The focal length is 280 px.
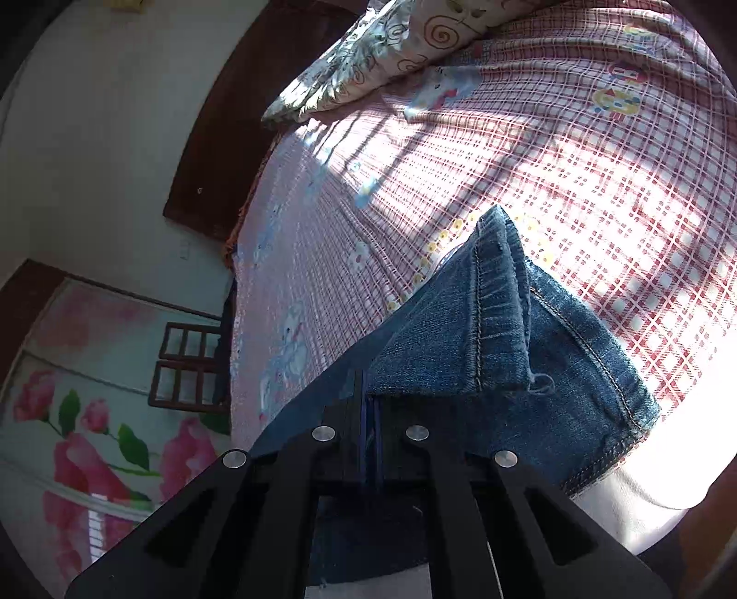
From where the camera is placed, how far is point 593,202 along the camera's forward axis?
0.423ft

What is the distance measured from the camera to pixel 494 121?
0.204 metres

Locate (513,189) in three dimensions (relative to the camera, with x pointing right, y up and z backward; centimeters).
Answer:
(11.3, 9.3, -18.8)

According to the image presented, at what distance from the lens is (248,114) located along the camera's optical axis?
1.348 meters

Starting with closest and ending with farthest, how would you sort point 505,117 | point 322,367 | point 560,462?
point 560,462 → point 505,117 → point 322,367

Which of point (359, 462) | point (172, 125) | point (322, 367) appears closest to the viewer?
point (359, 462)

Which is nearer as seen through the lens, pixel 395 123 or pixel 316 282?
pixel 395 123

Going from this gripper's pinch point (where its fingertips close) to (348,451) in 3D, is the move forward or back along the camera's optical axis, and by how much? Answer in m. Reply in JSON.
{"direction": "back", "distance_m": 0.056}

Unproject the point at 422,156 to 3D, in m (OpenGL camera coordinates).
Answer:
(0.063, 0.181, -0.300)

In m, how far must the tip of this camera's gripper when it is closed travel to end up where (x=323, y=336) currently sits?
0.276

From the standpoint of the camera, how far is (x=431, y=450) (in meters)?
0.069

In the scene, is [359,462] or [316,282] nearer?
[359,462]

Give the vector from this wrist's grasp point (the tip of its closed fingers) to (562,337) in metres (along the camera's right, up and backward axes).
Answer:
(0.109, 0.020, -0.005)

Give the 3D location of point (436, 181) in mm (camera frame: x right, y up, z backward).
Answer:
(70, 133, -269)

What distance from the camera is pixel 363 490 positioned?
2.53 inches

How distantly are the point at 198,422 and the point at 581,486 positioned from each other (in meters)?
1.929

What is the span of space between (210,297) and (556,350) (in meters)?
2.481

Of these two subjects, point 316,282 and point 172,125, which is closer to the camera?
point 316,282

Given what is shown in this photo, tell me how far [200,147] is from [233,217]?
0.563m

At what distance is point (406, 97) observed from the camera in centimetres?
36.1

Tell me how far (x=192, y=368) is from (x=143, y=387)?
0.441 m

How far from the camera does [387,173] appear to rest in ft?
1.184

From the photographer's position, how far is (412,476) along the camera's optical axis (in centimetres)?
6.5

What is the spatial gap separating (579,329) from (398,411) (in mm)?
116

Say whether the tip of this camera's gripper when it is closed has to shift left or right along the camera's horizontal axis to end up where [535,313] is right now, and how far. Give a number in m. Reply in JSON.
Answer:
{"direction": "right", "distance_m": 0.098}

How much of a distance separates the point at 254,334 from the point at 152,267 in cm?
179.8

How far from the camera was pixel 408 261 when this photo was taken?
28.0 cm
